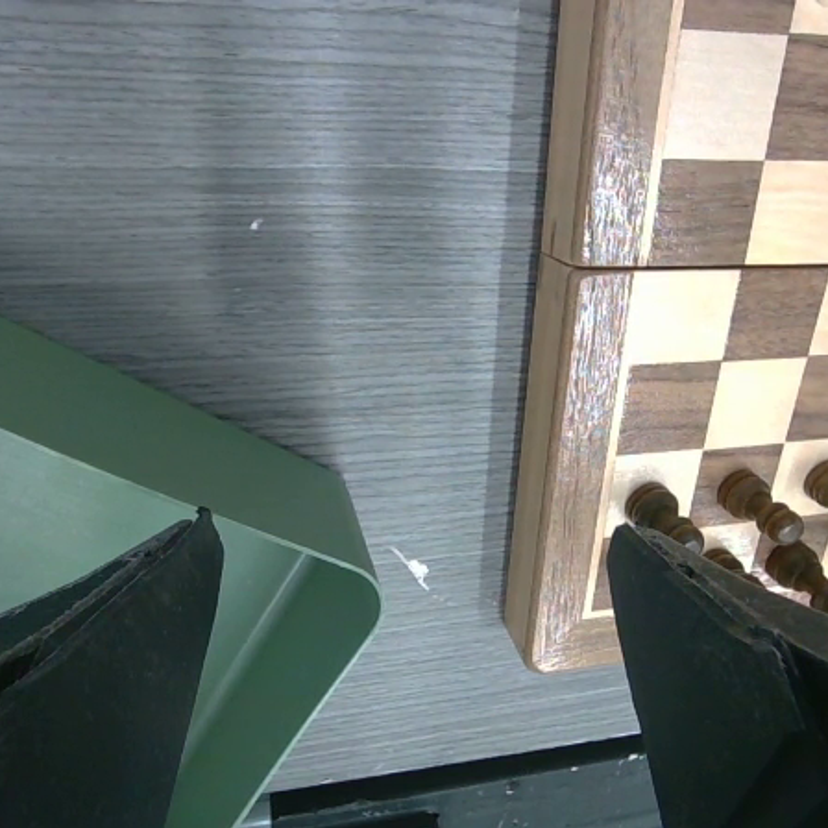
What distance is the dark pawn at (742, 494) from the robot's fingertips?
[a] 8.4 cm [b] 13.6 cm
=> [b] 13.6 cm
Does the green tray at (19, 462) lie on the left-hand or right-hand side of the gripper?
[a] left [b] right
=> [a] left
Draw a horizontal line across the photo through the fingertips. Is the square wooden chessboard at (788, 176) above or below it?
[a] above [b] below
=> [a] above
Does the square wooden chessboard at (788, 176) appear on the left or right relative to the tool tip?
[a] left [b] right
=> [b] right
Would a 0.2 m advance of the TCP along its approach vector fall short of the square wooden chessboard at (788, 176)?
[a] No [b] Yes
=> [a] No
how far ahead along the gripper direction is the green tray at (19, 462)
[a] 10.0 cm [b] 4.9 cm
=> [b] 4.9 cm
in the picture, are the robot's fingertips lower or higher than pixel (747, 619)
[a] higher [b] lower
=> [a] higher
